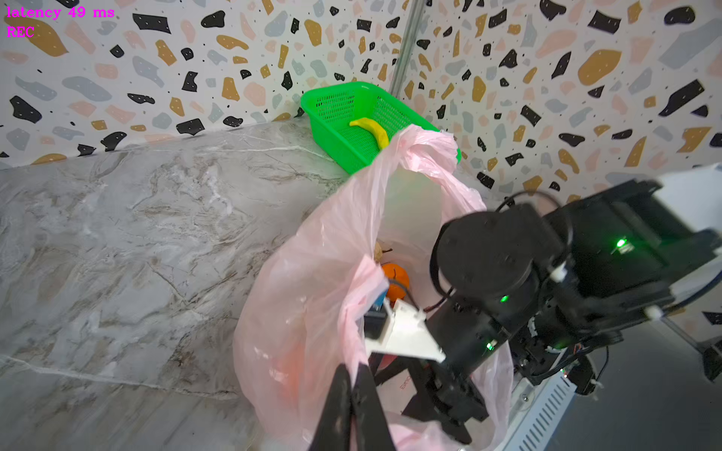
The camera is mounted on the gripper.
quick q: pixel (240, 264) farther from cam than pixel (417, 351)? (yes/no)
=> Yes.
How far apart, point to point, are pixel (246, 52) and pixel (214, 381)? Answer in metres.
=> About 0.630 m, straight-line.
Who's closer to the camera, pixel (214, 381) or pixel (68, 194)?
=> Pixel (214, 381) is closest.
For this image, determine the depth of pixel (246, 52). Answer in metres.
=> Around 0.583 m.
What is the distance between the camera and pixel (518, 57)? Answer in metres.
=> Pixel (518, 57) sits about 0.620 m away.
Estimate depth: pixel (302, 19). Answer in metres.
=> It's roughly 0.606 m from the lens.
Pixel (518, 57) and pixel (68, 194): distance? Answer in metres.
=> 0.989 m
